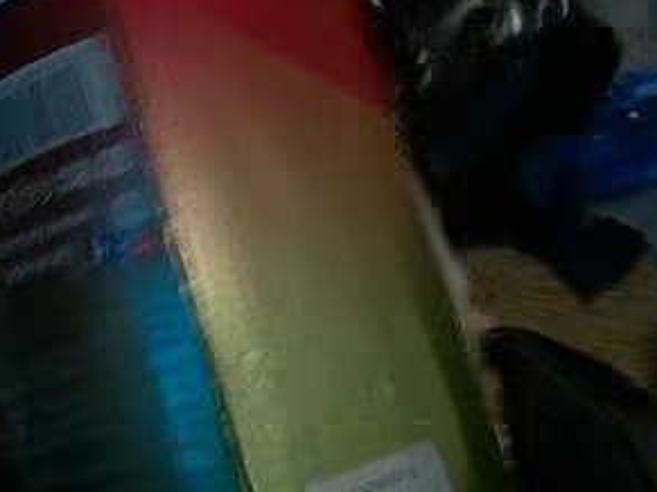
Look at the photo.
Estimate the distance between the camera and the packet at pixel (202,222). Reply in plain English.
Somewhere near 79 mm.
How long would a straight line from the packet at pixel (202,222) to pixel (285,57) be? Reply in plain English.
I'd say 21 mm.
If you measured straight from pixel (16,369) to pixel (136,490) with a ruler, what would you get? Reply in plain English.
Somewhere around 16 mm.
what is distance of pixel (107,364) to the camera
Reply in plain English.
It's 78 mm away.
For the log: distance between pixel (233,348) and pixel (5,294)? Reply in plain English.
23 mm
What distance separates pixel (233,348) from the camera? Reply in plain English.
It's 77 mm away.
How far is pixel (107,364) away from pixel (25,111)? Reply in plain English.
Straight line: 26 mm.
